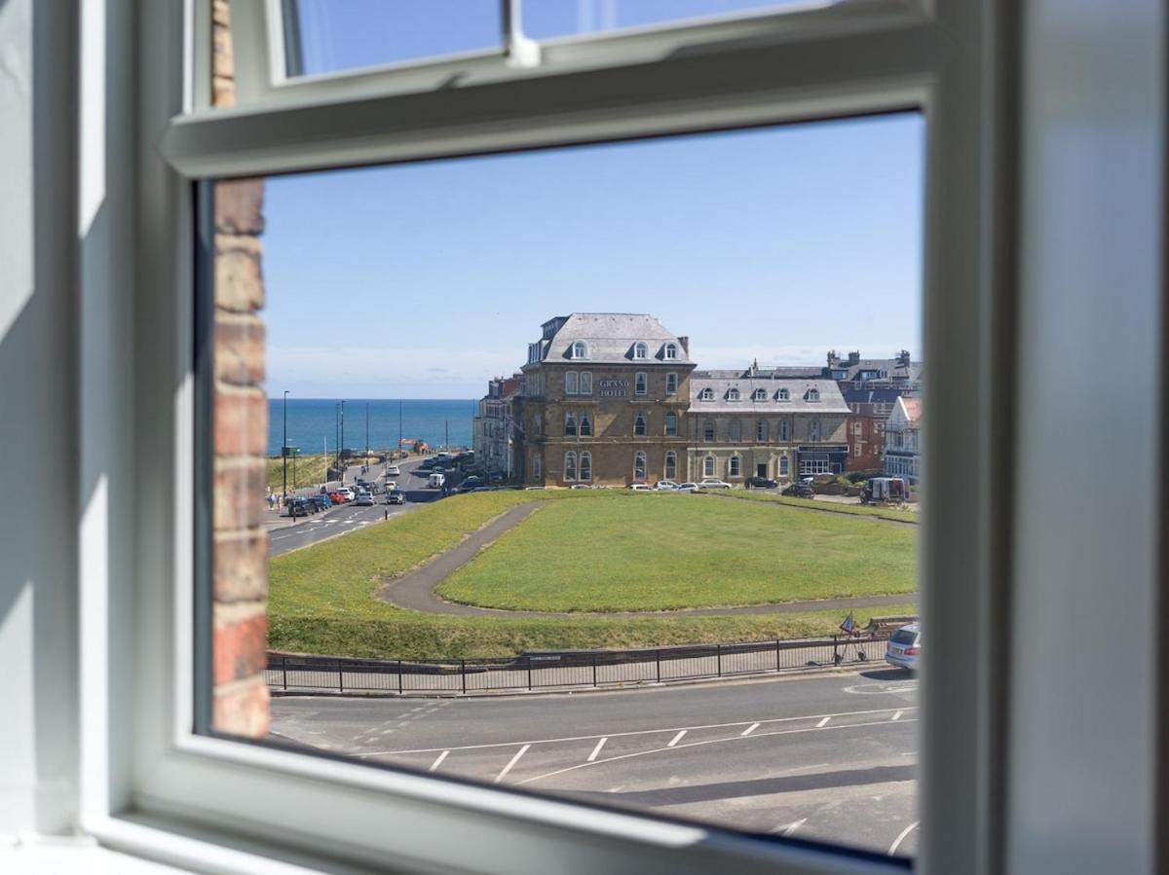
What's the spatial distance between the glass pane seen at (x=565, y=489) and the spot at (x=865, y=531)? Around 40.3 cm, point to point.
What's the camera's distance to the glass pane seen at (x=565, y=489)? Roughly 172.6 cm from the viewpoint.
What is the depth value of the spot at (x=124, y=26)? 182.9 cm or so.
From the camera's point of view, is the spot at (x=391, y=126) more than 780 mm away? Yes.
